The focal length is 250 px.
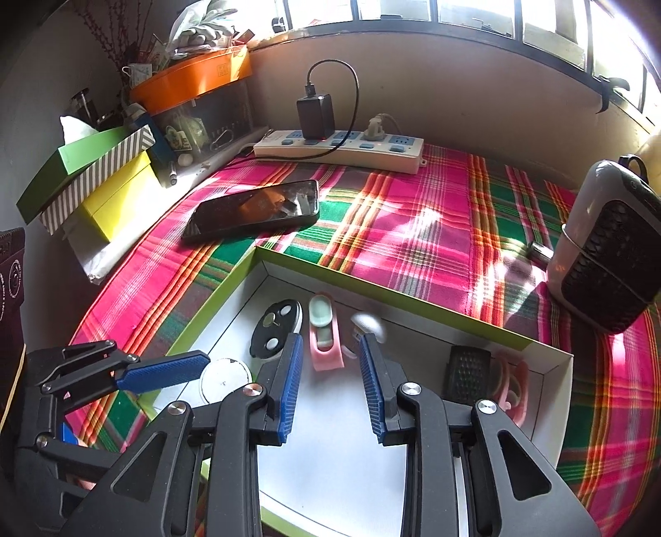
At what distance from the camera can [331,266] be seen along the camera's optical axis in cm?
21.1

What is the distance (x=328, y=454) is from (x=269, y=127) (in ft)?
2.02

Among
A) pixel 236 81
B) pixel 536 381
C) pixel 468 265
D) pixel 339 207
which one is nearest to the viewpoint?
pixel 536 381

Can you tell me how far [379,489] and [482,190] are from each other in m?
0.33

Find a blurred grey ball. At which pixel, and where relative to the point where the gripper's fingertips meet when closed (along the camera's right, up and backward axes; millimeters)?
(368, 322), offset (22, 10, -17)

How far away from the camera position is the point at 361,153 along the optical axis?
301mm

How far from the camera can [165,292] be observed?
22.0cm

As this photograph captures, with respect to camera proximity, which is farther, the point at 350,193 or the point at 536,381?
the point at 350,193

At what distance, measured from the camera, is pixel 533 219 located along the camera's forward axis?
0.23 metres

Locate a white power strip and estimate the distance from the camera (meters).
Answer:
(343,147), 0.309 meters

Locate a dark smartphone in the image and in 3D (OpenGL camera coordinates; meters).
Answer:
(254, 211), at (-0.080, 0.071, -0.260)

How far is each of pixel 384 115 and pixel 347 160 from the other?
0.10m

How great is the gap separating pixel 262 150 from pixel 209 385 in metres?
0.35

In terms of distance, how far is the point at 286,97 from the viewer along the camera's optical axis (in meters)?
0.44

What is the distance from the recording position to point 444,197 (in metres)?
0.26

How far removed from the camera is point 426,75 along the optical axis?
0.29m

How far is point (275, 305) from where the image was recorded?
0.582 ft

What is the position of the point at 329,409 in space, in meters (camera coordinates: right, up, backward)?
(0.001, -0.081, -0.141)

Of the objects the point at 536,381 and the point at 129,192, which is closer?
the point at 536,381

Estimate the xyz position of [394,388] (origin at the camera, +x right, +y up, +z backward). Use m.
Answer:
(0.023, -0.039, -0.080)

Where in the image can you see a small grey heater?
[607, 252]
